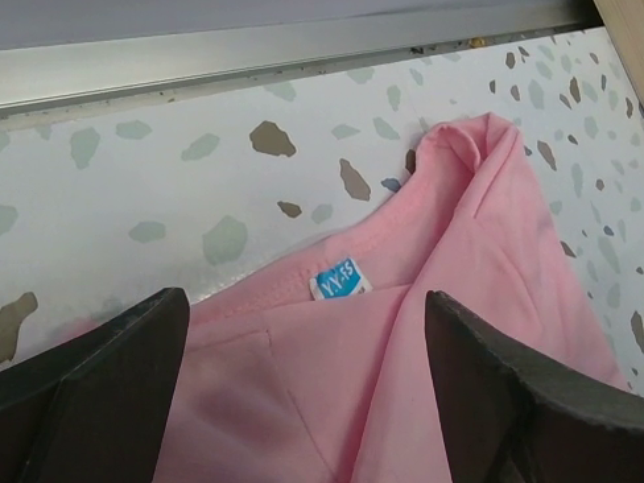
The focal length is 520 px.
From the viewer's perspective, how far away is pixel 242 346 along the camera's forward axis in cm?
17.6

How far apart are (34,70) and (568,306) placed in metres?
0.265

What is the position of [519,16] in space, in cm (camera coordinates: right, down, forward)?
(14.1, -16.1, 35.6)

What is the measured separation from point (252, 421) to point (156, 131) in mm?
104

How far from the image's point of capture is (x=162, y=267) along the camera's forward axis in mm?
170

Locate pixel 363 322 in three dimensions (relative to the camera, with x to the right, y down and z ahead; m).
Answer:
(0.016, 0.031, 0.198)

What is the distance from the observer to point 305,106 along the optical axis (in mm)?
217

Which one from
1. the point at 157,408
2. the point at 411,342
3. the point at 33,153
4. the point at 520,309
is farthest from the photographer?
the point at 520,309

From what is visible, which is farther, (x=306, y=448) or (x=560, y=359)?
(x=560, y=359)

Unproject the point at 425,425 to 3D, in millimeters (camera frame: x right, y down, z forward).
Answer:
(40, 70, 199)

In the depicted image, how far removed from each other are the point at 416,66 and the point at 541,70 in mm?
118

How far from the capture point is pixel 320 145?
0.708 ft

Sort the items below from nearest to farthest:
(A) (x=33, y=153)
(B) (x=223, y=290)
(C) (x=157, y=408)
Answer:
(C) (x=157, y=408) → (A) (x=33, y=153) → (B) (x=223, y=290)

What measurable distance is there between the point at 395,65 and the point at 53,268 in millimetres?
180

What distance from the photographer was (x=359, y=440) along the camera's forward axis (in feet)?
0.611

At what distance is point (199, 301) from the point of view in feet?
0.571

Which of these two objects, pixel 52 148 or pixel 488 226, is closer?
pixel 52 148

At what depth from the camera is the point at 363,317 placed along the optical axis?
199mm

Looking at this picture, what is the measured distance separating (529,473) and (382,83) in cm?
20.2

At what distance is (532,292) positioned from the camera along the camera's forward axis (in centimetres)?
25.3

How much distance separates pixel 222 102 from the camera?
0.195 meters

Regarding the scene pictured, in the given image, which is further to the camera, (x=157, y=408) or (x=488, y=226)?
(x=488, y=226)

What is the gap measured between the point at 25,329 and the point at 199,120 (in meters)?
0.090
